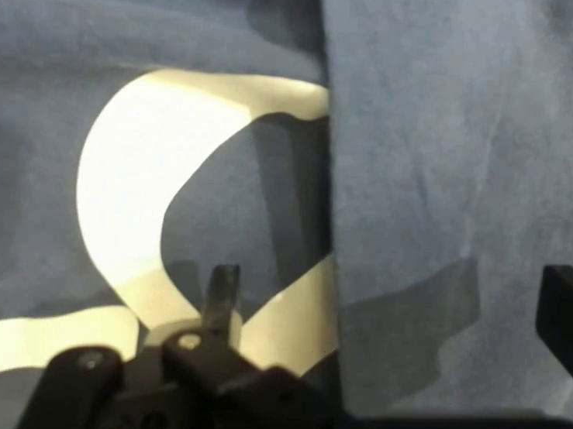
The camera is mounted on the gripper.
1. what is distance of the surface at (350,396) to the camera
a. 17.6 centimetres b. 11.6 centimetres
a
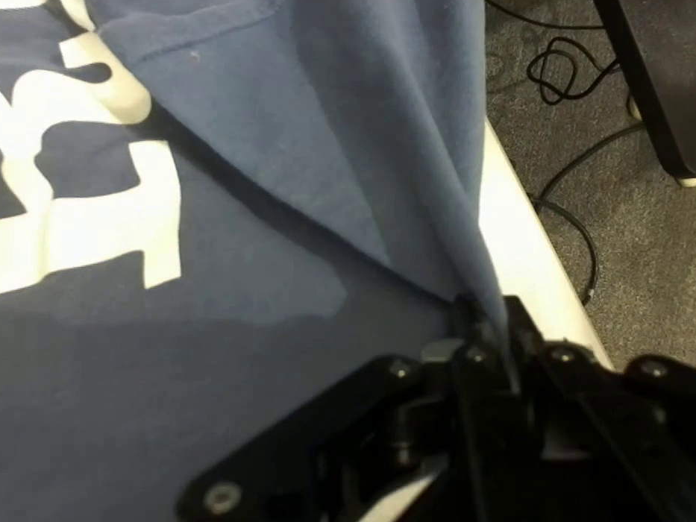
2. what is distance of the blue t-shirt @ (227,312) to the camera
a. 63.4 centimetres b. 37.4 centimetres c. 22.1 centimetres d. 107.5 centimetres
c
